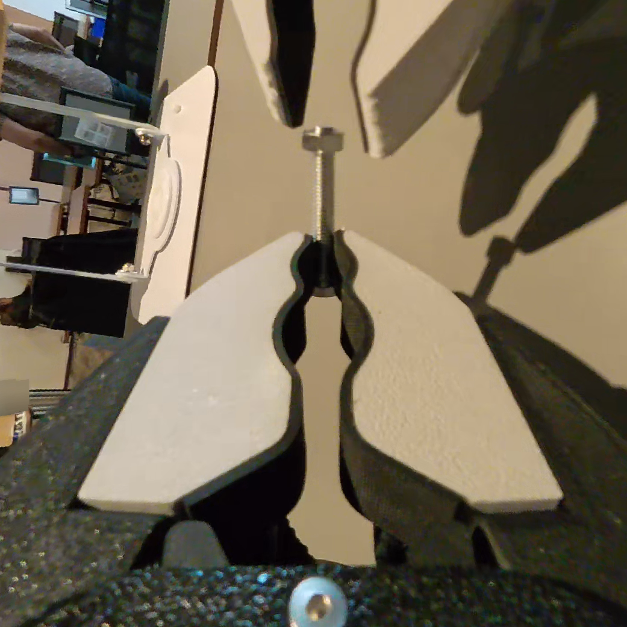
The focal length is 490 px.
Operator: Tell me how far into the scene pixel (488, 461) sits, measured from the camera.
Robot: Pixel (488, 461) has a depth from the camera of 0.071 m.
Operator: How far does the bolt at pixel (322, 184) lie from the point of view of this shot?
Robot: Relative to the camera, the bolt at pixel (322, 184) sits at a depth of 0.118 m.
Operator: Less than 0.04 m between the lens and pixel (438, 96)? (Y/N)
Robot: N
